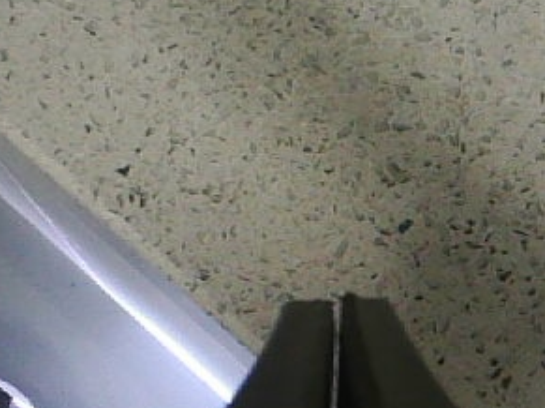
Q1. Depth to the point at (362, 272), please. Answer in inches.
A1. about 8 inches

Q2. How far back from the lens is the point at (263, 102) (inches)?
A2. about 9 inches

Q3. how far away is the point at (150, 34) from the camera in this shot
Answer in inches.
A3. about 9 inches

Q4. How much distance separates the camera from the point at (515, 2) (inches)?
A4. about 9 inches

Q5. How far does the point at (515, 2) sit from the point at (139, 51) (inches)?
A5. about 4 inches

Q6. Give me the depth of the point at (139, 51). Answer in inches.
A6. about 9 inches

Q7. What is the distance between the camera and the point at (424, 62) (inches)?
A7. about 9 inches

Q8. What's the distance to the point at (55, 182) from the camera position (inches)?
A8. about 9 inches

